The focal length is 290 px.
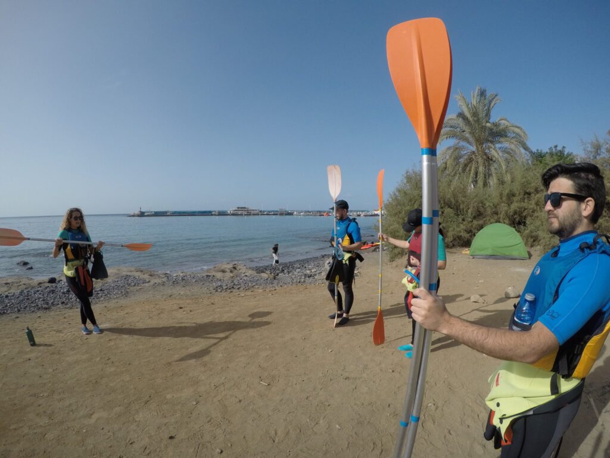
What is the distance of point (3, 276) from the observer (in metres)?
17.1

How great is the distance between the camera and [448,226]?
1552 centimetres

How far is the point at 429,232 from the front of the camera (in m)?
1.29

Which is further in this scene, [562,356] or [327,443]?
[327,443]

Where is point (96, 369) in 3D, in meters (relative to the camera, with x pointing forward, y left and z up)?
(4.48, 3.22, -2.16)

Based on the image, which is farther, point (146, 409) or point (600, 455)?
point (146, 409)

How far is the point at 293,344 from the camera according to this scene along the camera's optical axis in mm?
5262

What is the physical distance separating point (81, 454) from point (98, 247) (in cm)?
364

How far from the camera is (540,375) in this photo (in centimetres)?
153

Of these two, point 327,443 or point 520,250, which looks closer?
point 327,443

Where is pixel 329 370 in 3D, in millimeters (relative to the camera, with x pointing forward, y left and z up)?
(4320, -367, -2092)

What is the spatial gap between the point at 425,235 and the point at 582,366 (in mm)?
1033

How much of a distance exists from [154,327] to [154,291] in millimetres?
5308

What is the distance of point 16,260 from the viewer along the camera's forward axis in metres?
23.4

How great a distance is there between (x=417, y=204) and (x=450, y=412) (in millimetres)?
14027

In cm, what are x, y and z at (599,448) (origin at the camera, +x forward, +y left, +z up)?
(259, -262, -196)

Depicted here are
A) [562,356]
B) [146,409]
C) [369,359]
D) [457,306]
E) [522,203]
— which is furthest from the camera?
[522,203]

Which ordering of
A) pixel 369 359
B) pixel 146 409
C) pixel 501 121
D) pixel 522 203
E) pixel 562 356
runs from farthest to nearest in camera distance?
pixel 501 121, pixel 522 203, pixel 369 359, pixel 146 409, pixel 562 356

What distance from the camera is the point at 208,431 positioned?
314cm

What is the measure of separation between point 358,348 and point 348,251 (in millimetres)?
1769

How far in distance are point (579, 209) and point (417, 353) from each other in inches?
45.5

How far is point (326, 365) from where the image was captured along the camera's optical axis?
4465 mm

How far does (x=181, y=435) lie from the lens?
3.10 m
